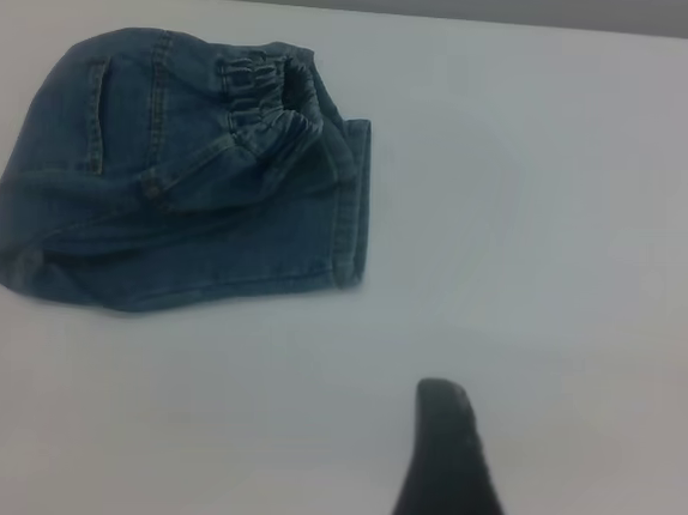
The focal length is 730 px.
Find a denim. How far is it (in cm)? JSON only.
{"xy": [183, 170], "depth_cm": 47.8}
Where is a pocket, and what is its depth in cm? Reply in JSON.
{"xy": [61, 134], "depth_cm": 53.1}
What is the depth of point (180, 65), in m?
0.547
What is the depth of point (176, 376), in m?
0.463
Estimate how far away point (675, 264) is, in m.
0.515
